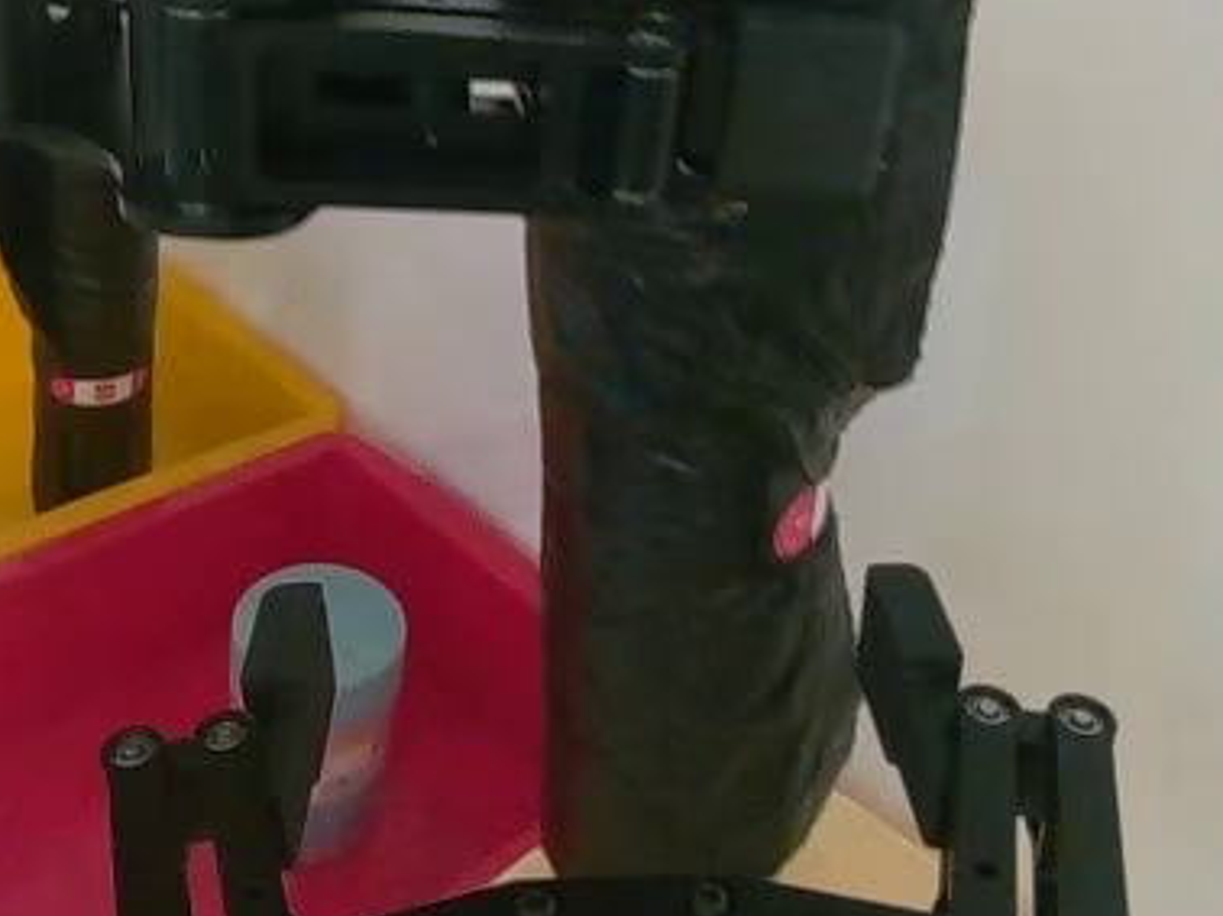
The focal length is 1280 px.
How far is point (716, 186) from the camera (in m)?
0.14
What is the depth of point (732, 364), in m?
0.15
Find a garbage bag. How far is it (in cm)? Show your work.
Location: (716, 338)
Edges: (536, 353), (914, 358)
Apparent span = √((914 - 536)² + (358 - 353)²) = 378 px
Physical span ≈ 4.6 cm
Distance = focal length · physical span / apparent span = 1280 · 4.6 / 378 = 15.6 cm
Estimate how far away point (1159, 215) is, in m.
0.27
